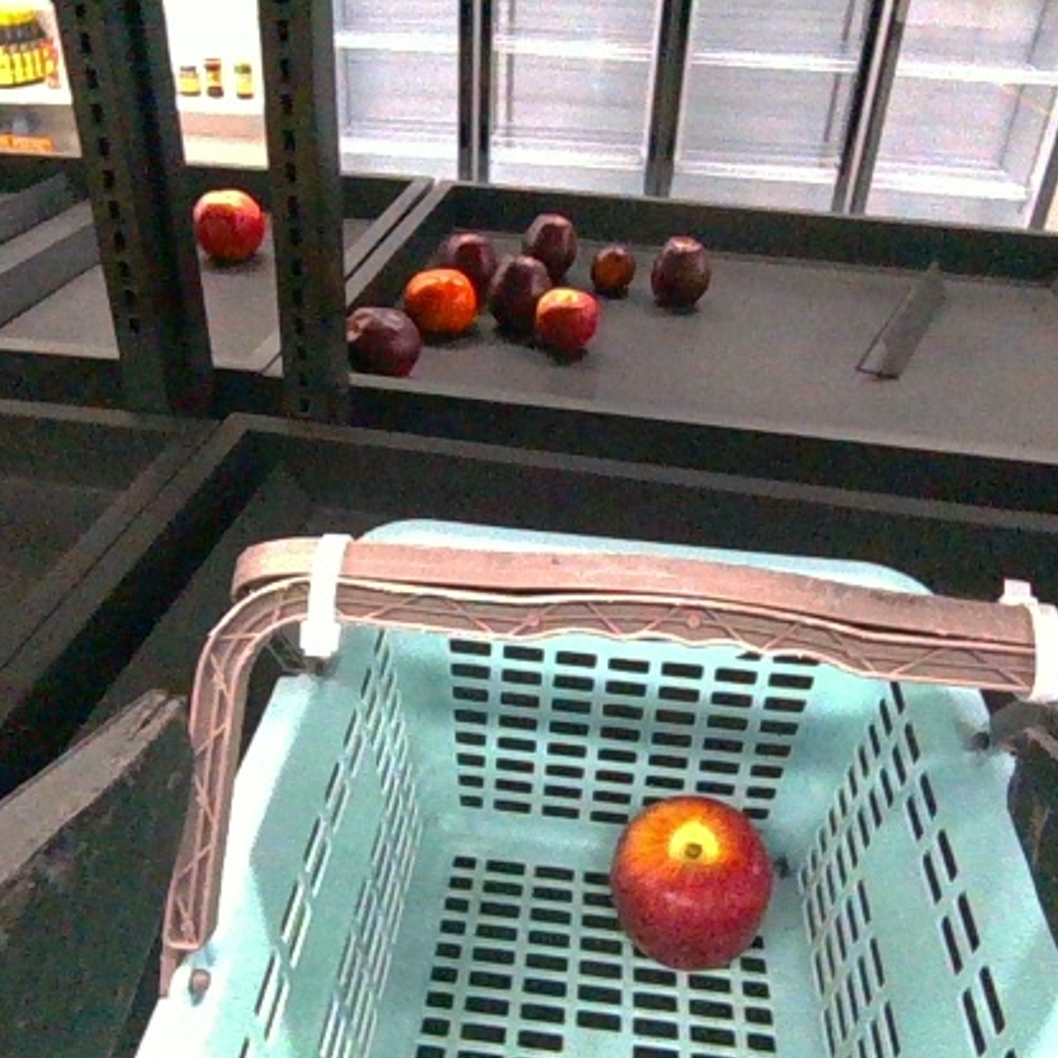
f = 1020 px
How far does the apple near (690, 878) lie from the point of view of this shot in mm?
About 503 mm.

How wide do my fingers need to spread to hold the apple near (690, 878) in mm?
About 79 mm.

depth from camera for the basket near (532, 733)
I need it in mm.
About 561 mm.

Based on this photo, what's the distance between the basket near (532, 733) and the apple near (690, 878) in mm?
About 113 mm.

